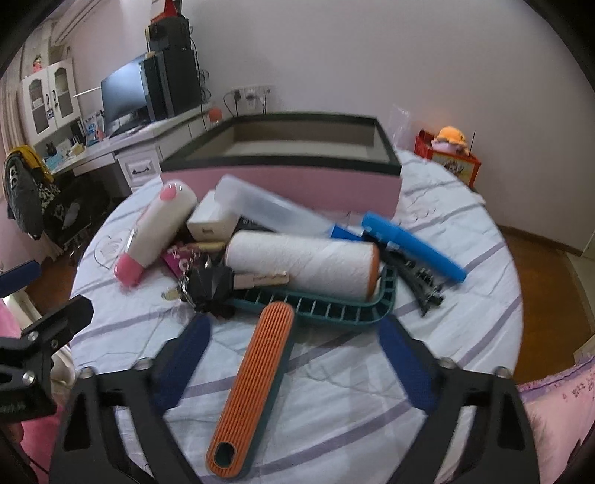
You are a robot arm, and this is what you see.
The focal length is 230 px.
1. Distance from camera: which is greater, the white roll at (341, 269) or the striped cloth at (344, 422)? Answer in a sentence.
The white roll is further away.
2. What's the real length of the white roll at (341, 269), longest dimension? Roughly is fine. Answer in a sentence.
I'd put the white roll at (341, 269) at 10 cm.
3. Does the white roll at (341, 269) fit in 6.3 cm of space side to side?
yes
